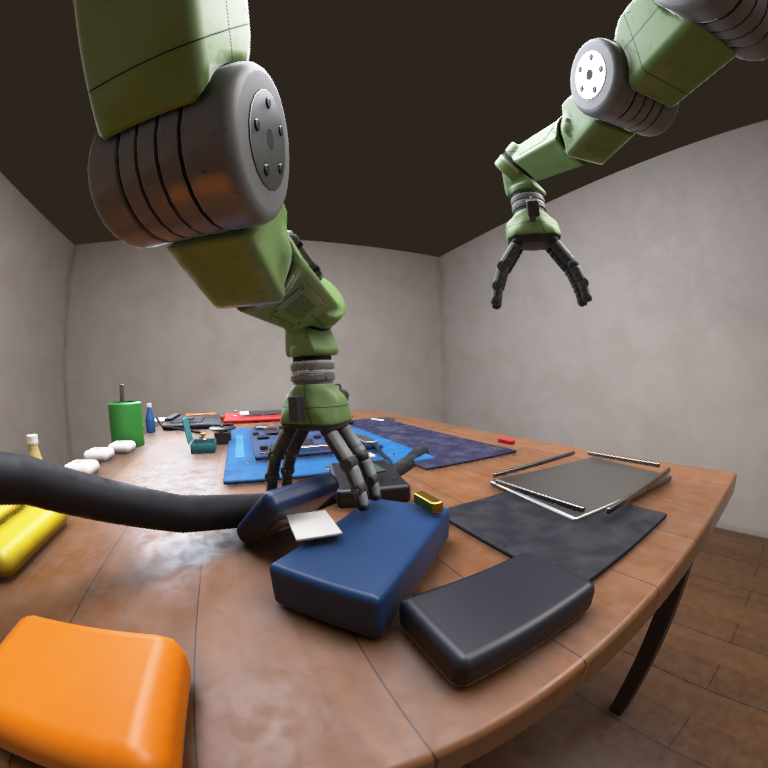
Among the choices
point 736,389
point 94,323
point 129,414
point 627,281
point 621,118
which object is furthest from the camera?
point 94,323

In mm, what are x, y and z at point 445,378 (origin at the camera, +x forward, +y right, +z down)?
(4201, 761, -68)

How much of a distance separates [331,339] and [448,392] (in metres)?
3.80

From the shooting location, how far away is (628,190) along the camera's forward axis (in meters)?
1.78

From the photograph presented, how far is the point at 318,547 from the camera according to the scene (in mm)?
322

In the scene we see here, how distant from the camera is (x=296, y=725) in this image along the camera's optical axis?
139 millimetres

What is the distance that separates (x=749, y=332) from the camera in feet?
3.78

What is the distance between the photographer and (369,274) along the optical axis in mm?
3786

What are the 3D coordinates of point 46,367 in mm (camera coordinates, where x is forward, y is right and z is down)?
(2070, -3113, -152)

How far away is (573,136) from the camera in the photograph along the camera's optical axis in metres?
0.28

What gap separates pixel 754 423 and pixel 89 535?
2.70m

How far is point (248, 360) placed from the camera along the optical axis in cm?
326.4

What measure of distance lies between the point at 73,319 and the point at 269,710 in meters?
3.96

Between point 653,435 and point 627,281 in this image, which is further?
point 627,281

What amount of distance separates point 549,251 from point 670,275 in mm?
2022

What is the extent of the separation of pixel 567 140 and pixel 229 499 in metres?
0.64

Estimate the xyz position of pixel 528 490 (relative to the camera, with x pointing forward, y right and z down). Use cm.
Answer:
(51.8, 24.0, 17.7)

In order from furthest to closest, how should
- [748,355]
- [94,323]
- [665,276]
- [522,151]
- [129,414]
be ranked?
1. [94,323]
2. [665,276]
3. [748,355]
4. [129,414]
5. [522,151]

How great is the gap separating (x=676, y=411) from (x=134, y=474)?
2.71 meters

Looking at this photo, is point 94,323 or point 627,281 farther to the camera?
point 94,323

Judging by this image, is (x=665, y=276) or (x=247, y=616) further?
(x=665, y=276)

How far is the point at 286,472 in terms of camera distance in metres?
0.49

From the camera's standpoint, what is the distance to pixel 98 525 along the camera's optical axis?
0.38 metres
